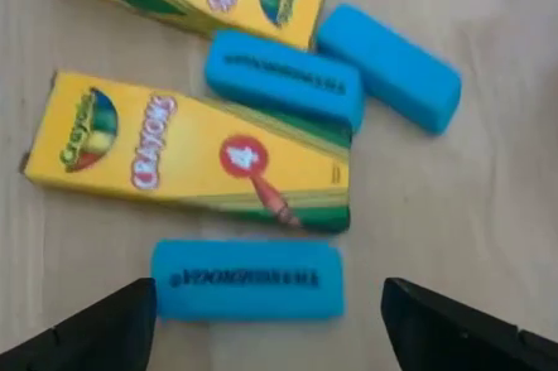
which direction should the robot hand go, and how much, to face the crayon box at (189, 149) straight on
Give it in centimeters. Round it. Say it as you would aloud. -> two centimetres to the left; three centimetres up
After going 4 centimetres forward, am I still short of the crayon box? Write 1 for yes and 0 for no. -> 0
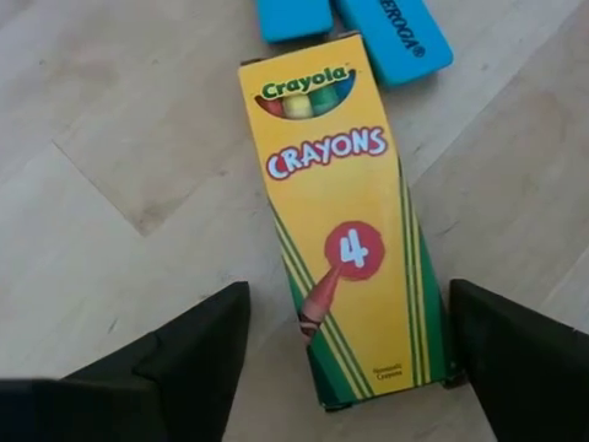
which direction should the robot hand go, and how much, to face the yellow crayon box at (344, 233) straight on
Give it in centimeters. Round it. Say it as you would aloud. -> zero centimetres to the left; two centimetres up
